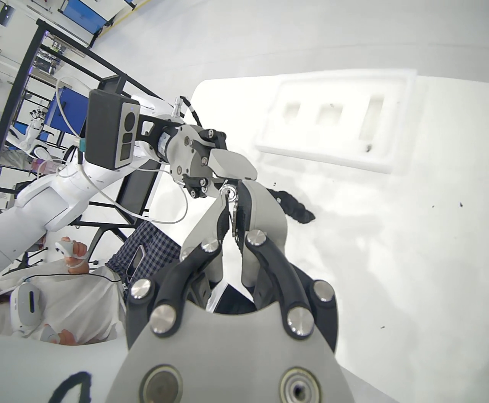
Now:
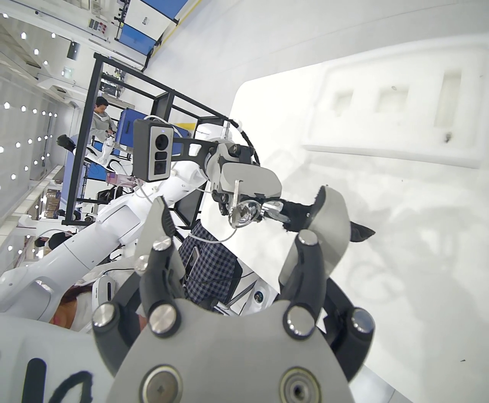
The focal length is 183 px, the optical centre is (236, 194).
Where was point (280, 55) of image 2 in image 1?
[238, 63]
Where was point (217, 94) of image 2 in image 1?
[172, 88]
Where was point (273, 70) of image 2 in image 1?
[231, 75]
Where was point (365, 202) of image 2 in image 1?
[305, 198]
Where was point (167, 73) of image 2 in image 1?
[116, 57]
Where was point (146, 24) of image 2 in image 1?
[98, 2]
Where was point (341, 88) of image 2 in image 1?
[291, 100]
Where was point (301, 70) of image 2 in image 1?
[258, 78]
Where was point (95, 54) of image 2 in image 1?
[39, 20]
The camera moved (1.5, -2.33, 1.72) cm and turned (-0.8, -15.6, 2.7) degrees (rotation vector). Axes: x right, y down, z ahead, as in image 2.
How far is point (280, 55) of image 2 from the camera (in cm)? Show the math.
Match in image 1: (238, 63)
Lens distortion: too large to triangulate
Depth by eye ≈ 130.8 cm
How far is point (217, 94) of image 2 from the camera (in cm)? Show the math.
Match in image 1: (172, 88)
Lens distortion: small
Without the rotation = (172, 88) rotated by (0.8, 15.6, -2.7) degrees = (219, 93)
Shift in x = 219 − 217 = 2 px, too small to triangulate
Depth by eye ≈ 190.3 cm
